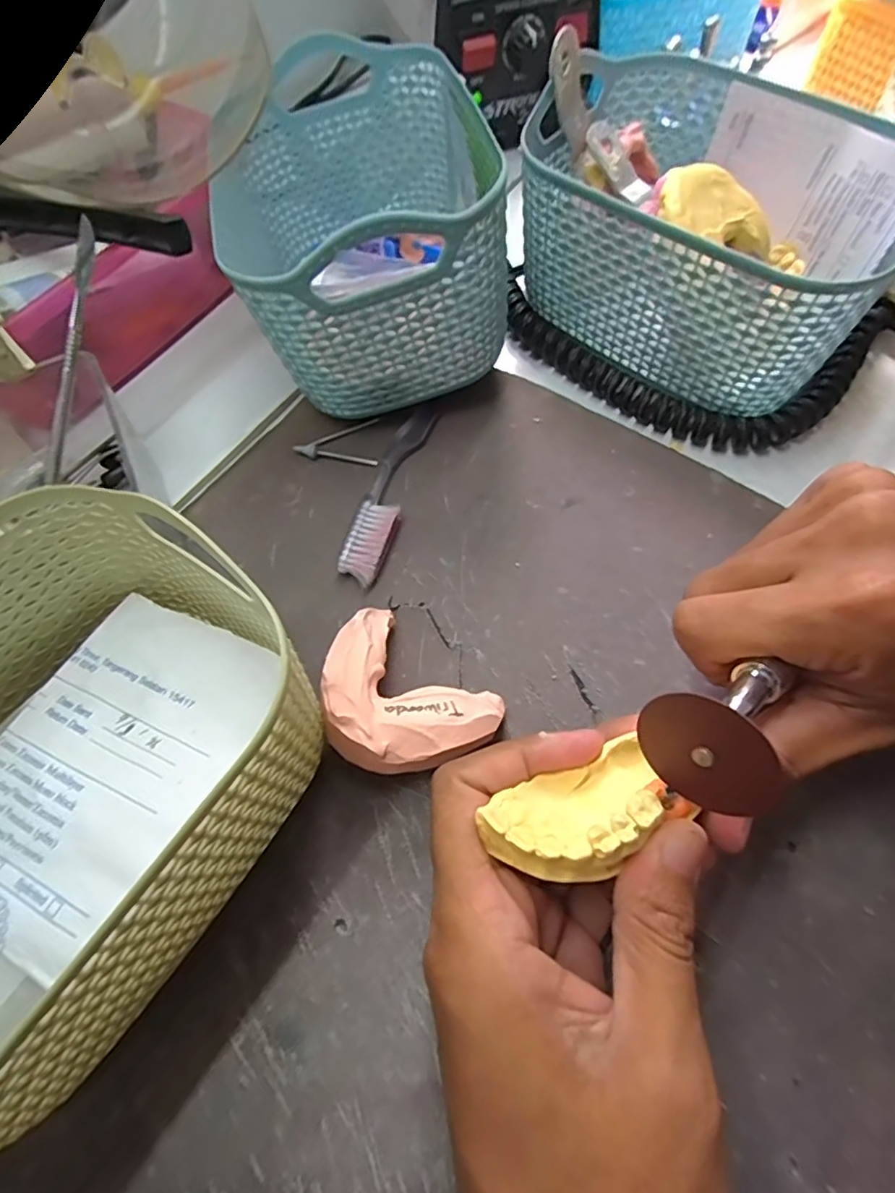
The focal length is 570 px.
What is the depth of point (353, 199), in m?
0.232
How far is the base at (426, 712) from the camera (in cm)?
20.8
